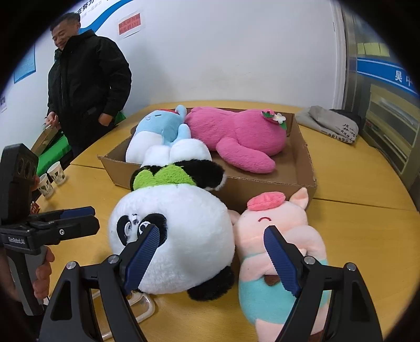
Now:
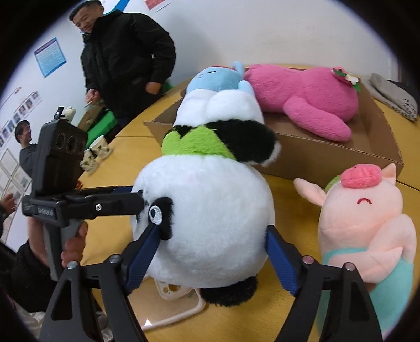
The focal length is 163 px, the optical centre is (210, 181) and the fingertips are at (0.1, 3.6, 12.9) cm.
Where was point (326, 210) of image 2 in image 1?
[236, 228]
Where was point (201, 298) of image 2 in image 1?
[152, 304]
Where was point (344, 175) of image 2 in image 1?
[249, 202]
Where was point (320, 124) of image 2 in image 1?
[245, 161]
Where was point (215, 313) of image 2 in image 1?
[163, 315]
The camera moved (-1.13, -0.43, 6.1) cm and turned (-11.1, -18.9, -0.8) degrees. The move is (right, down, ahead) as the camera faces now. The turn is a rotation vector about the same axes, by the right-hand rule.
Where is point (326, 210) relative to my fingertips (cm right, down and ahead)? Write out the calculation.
In image 1: (236, 228)
Lens distortion: too large to triangulate
Depth: about 11.6 cm
Right of the camera: about 10.3 cm
Down from the camera: about 2.6 cm
From the fingertips = (right, down, depth) - fingertips = (10.3, 2.6, 11.6) - (0.1, 3.6, 12.9) = (10.2, -1.0, -1.3) cm
Would closing now pinch that exact spot? no
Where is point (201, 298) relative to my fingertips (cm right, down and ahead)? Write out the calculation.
In image 1: (152, 304)
Lens distortion: too large to triangulate
Depth: about 15.2 cm
Right of the camera: about -1.0 cm
Down from the camera: about 13.5 cm
From the fingertips = (right, down, depth) - fingertips = (-1.0, 13.5, 15.2) - (0.1, 3.6, 12.9) = (-1.1, 9.9, 2.3) cm
Would closing now pinch that exact spot? no
